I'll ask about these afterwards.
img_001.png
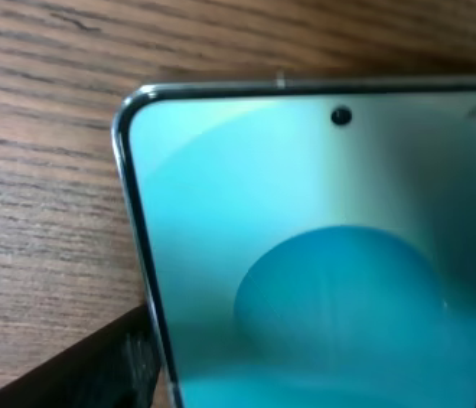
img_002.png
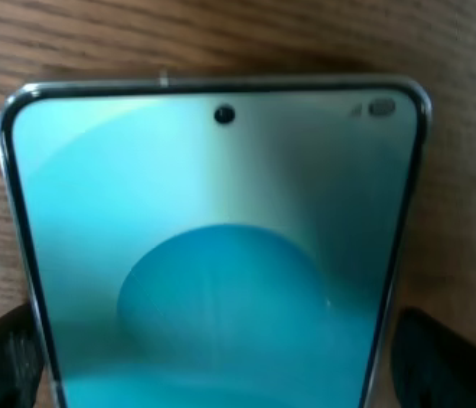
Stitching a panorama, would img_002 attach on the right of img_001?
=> yes
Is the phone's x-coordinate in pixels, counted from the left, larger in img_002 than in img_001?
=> no
